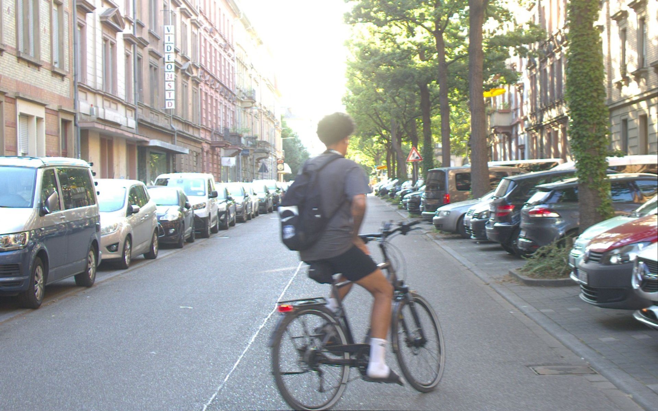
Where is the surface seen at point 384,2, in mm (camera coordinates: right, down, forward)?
(2248, -7665, 45607)

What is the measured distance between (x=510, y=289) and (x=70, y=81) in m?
25.2

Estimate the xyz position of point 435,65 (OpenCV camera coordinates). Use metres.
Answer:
(4.70, -5.83, 50.85)

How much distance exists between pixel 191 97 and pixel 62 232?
49.5m

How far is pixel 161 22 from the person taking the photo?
5585 cm

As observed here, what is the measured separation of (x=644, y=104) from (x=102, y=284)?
99.2 ft

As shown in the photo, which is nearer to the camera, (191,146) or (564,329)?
(564,329)

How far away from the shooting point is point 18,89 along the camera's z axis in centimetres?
3208

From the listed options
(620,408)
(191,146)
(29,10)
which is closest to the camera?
(620,408)

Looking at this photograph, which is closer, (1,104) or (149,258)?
(149,258)

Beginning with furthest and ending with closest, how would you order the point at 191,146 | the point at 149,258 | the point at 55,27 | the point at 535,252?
1. the point at 191,146
2. the point at 55,27
3. the point at 149,258
4. the point at 535,252

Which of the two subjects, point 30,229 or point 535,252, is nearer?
point 30,229

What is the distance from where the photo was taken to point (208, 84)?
236ft

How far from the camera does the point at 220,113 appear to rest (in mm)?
77625

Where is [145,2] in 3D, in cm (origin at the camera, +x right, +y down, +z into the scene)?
(-790, -864, 5120)

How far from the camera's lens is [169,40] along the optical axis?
188 ft

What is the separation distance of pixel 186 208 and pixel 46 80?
981 centimetres

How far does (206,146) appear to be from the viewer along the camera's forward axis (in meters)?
69.3

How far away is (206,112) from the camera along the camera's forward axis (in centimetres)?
7116

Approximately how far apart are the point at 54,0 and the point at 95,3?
14.4 feet

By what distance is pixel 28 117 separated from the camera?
33298 millimetres

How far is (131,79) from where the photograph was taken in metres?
47.7

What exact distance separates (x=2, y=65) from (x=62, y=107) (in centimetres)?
596
